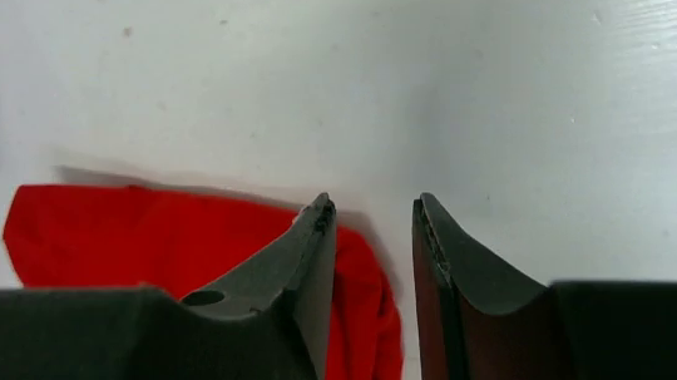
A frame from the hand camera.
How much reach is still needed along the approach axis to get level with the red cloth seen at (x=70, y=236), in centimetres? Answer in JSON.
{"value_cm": 7.2}
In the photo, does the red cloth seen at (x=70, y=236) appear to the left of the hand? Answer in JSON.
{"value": true}
